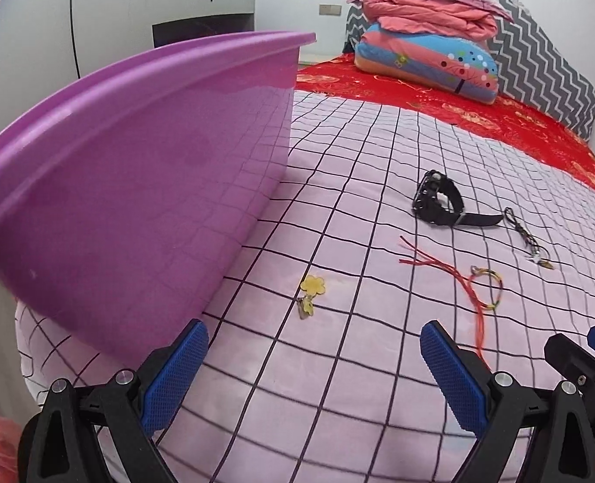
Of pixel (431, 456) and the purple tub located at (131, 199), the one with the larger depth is pixel (431, 456).
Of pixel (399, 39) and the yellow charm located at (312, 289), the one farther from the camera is pixel (399, 39).
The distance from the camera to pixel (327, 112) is 21.1 in.
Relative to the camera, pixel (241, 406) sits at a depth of 6.1 in.
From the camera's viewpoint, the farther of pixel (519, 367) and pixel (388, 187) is pixel (388, 187).
